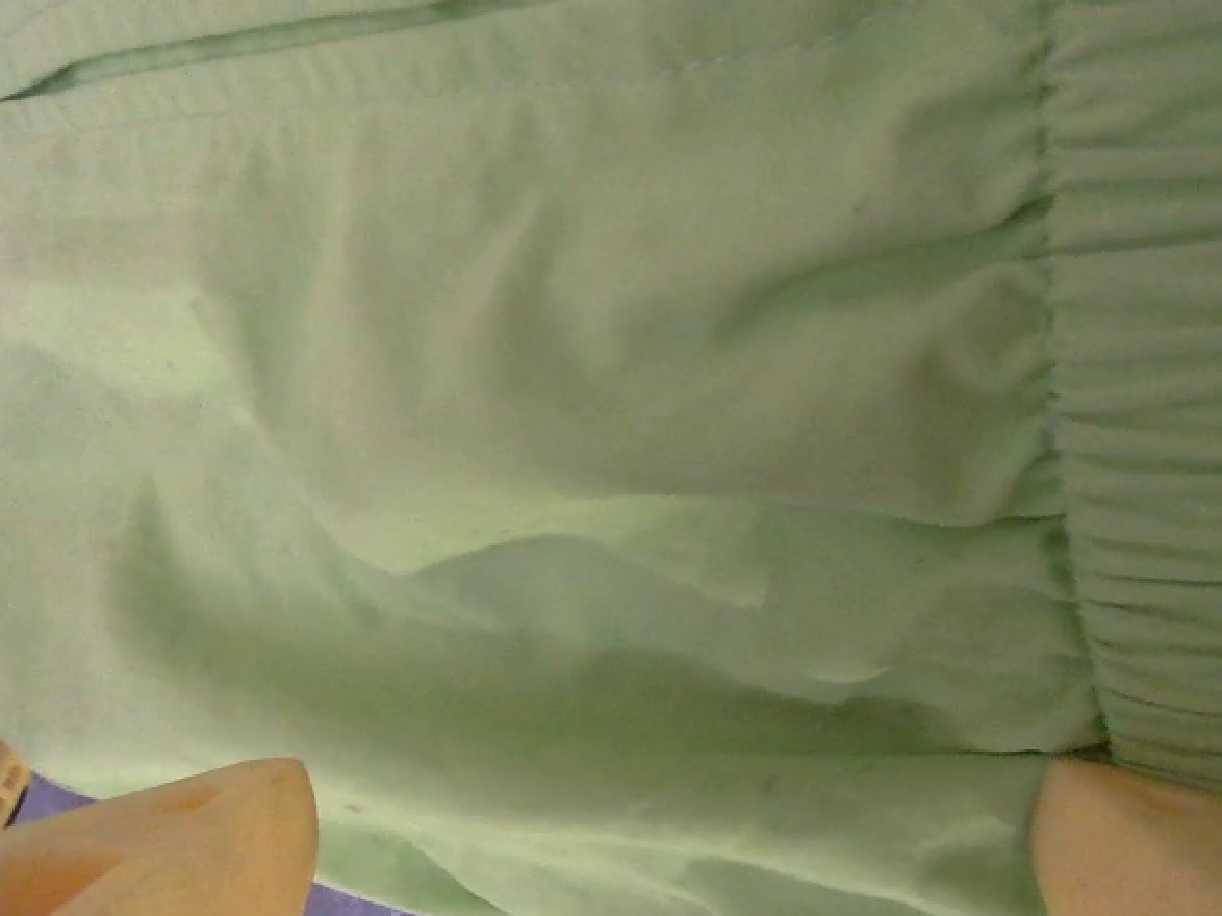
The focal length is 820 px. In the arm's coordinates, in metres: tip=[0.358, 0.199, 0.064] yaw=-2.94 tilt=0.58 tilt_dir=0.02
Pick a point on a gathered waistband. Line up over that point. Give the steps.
Gathered waistband: at (1187, 417)
Going straight down, the gripper lands at: (758, 711)
Offset right in the image: about 0.041 m
Offset up in the image: about 0.047 m
Image right, in the arm's axes = (cos(yaw), sin(yaw)) = (cos(-2.94), sin(-2.94)) = (-0.980, -0.200)
Image up, in the arm's axes = (-sin(yaw), cos(yaw)) = (0.200, -0.980)
Move = offset right * image right + offset up * image up = 0.041 * (-0.980, -0.200) + 0.047 * (0.200, -0.980) = (-0.031, -0.054) m
New position = tip + move = (0.358, 0.199) + (-0.031, -0.054) = (0.327, 0.145) m
Length of the move = sqrt((-0.031)^2 + (-0.054)^2) = 0.062 m
Already lined up (within 0.02 m)? 0.062 >= 0.02, so no
